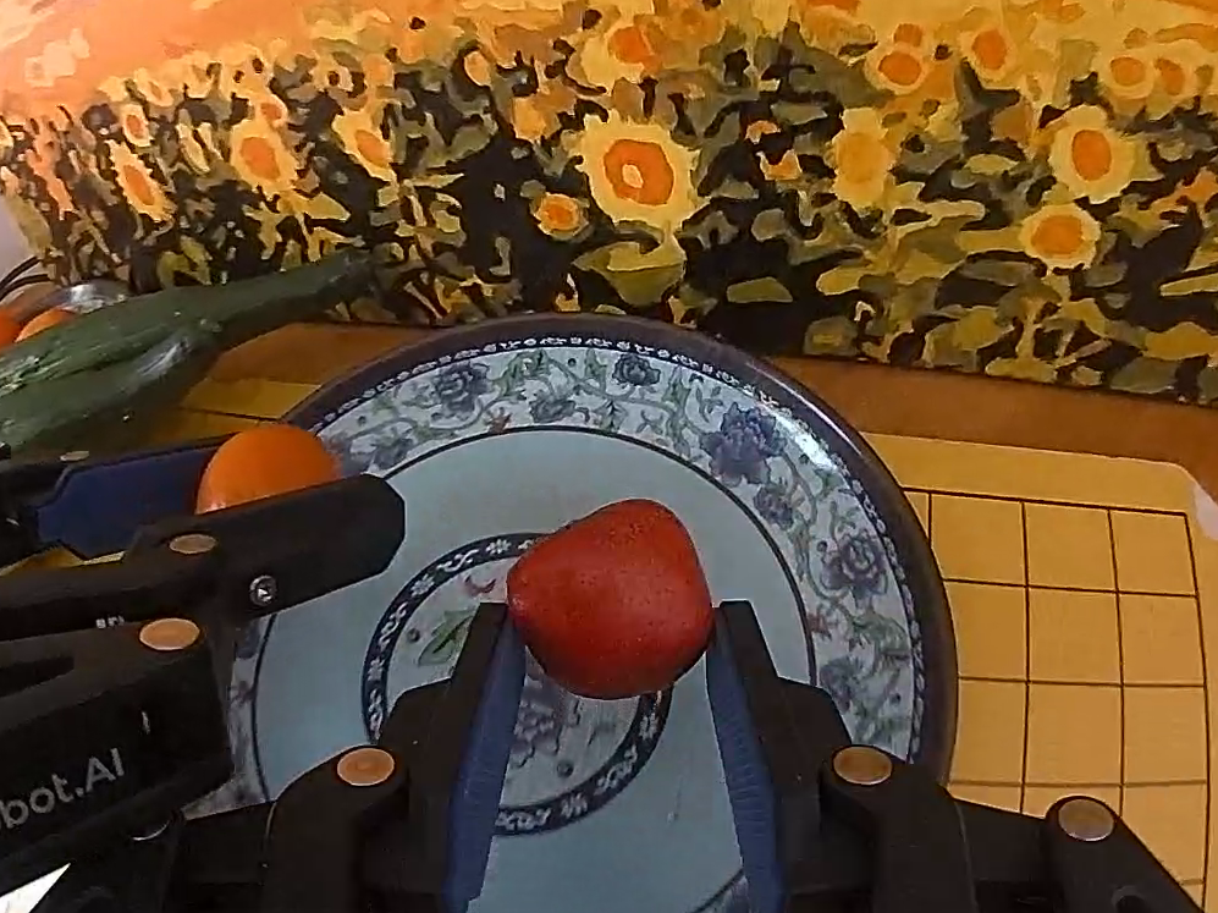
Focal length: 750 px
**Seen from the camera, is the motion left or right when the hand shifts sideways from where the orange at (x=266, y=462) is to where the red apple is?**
Right

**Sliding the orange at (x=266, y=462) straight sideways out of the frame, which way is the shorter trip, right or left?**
Left

